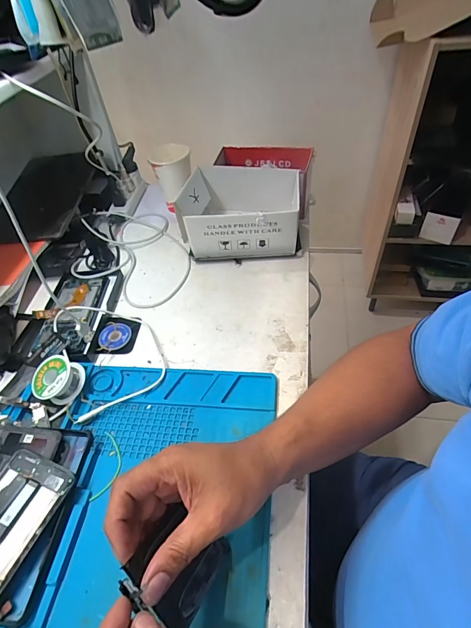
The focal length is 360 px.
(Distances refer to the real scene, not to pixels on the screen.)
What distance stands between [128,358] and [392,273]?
3.851 feet

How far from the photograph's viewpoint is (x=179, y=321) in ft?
1.77

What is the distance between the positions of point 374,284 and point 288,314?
1.00 metres

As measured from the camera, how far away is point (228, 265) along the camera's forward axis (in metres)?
0.61

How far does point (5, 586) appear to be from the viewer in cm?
31.3

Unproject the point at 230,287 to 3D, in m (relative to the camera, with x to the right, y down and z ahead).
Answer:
(-0.009, -0.042, 0.573)

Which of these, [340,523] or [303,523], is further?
[340,523]

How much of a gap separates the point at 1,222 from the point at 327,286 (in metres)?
1.29

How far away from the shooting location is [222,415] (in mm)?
423

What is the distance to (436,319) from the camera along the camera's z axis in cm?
37.2

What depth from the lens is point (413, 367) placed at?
15.25 inches

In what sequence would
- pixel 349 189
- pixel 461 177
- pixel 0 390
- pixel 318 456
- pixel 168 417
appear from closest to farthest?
pixel 318 456 < pixel 168 417 < pixel 0 390 < pixel 461 177 < pixel 349 189

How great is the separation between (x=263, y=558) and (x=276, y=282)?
370 mm

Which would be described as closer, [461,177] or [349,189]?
[461,177]

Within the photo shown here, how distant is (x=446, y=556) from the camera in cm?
25.2

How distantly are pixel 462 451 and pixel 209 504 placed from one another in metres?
0.19

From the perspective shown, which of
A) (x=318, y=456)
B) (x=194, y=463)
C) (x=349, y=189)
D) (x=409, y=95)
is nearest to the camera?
(x=194, y=463)

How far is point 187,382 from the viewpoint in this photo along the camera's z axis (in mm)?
456

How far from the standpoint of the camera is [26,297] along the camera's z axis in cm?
58.3

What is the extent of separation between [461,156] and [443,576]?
1062 millimetres

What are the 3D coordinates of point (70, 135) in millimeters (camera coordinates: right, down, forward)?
(-340, -369, 742)

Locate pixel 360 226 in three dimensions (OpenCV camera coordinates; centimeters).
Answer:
(57.9, -40.5, 166.1)
